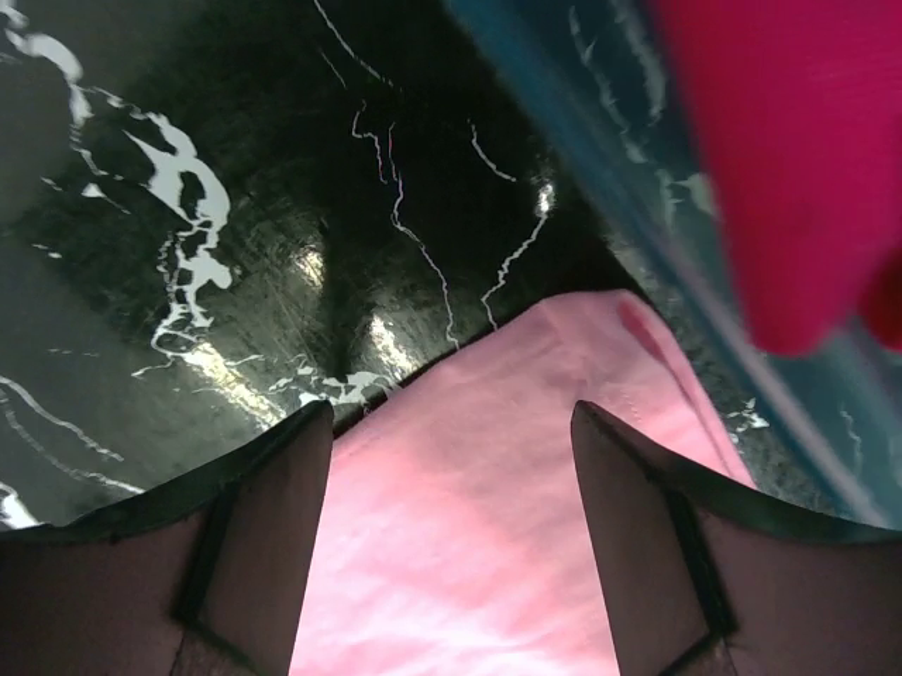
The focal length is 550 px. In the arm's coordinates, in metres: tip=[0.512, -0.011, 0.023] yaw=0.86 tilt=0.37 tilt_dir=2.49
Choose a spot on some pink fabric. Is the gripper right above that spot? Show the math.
Pink fabric: at (453, 569)
Spot straight below the gripper: (451, 392)
Gap right in the picture ≈ 0.000 m
Gap up in the picture ≈ -0.082 m
Picture right, in the arm's axes = (cos(yaw), sin(yaw)) = (cos(0.86), sin(0.86)) = (0.652, 0.758)
Picture up, in the arm's axes = (-sin(yaw), cos(yaw)) = (-0.758, 0.652)
Move = gap right × picture right + gap up × picture up = 0.000 × (0.652, 0.758) + (-0.082) × (-0.758, 0.652) = (0.062, -0.053) m
Goal = tip + move = (0.512, -0.011) + (0.062, -0.053) = (0.574, -0.064) m
Distance to move = √(0.062² + (-0.053)²) = 0.082 m
Lined up (within 0.02 m)? 0.082 ≥ 0.02, so no
